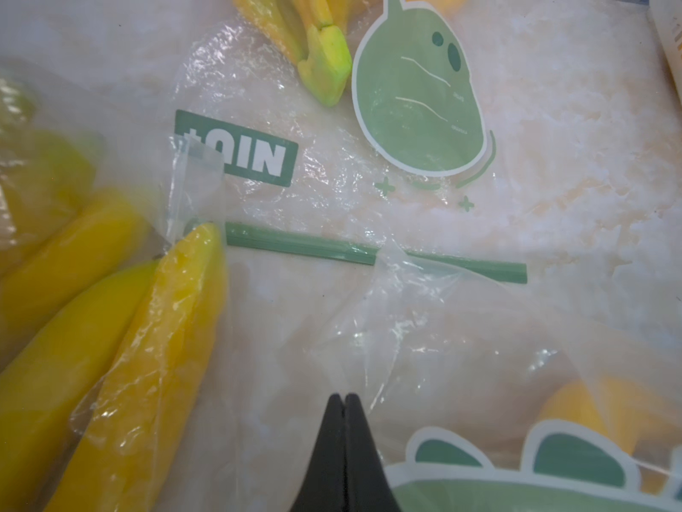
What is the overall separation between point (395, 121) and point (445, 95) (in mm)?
47

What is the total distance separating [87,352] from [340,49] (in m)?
0.187

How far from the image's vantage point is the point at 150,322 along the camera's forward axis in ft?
0.364

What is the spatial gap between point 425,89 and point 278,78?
0.347ft

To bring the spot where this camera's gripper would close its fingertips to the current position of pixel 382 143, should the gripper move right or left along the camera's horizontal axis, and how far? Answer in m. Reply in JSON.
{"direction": "right", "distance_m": 0.026}

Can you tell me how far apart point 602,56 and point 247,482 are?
43.7 cm

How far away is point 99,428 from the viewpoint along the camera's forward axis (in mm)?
99

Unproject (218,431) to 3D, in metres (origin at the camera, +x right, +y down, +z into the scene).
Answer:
(-0.062, 0.083, 0.147)

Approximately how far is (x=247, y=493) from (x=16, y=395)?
101 mm

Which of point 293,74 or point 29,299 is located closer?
point 29,299

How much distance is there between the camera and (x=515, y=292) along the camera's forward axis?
19.1 cm

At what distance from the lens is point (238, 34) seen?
215mm

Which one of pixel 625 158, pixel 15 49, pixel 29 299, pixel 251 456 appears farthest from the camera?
pixel 625 158

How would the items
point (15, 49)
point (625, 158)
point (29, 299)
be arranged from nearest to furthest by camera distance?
point (29, 299), point (15, 49), point (625, 158)

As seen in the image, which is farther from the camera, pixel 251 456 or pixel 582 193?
pixel 582 193

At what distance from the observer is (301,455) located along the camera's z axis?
0.491ft

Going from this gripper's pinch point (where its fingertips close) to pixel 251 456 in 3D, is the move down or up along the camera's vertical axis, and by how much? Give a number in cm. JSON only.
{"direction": "down", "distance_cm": 4.6}

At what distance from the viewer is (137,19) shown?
0.676 ft

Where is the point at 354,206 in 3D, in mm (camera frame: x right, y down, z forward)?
(9, -31, 190)

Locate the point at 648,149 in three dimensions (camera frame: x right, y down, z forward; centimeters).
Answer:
(27.2, -8.8, 24.7)

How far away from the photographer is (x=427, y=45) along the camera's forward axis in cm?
18.9

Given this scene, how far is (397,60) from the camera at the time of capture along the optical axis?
183 millimetres

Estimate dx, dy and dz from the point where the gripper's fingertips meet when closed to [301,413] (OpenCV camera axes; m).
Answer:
(-0.022, 0.030, 0.058)

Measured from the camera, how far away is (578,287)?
20.0 cm

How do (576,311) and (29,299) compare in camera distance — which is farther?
(576,311)

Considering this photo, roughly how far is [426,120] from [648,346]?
0.688 feet

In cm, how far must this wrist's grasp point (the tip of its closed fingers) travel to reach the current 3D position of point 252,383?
7.8
